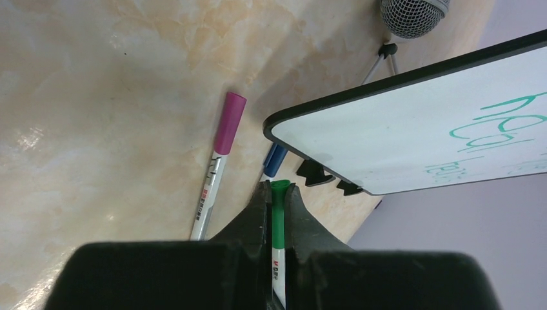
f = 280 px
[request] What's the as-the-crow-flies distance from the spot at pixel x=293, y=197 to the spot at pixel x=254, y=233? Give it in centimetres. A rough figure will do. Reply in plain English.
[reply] I get 4 centimetres.
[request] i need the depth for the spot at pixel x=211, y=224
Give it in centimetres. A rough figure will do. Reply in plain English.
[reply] It's about 24 centimetres away.
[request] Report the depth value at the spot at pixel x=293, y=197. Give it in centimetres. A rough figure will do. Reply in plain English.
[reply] Approximately 12 centimetres.
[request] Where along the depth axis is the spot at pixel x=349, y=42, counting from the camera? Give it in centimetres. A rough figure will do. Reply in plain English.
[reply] The camera is 24 centimetres from the spot at pixel x=349, y=42.
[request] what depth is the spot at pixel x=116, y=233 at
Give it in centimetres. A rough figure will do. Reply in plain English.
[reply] The spot at pixel x=116, y=233 sits about 17 centimetres away.
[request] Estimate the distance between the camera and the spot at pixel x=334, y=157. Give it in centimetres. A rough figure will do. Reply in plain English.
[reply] I'd estimate 26 centimetres.
